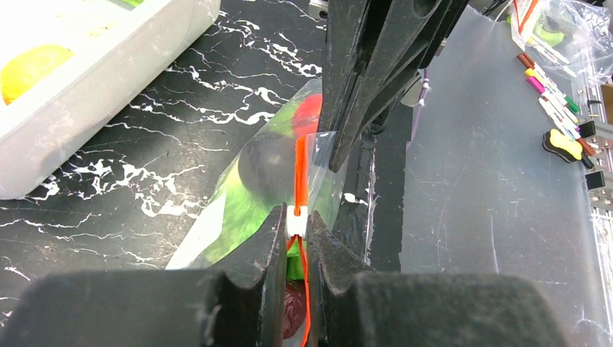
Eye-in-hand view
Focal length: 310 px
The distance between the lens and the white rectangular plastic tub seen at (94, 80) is 294 mm.
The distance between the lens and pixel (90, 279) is 33 mm.
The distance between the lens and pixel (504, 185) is 529 mm.
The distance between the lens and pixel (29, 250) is 333 mm.
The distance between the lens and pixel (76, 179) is 365 mm.
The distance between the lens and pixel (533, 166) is 558 mm.
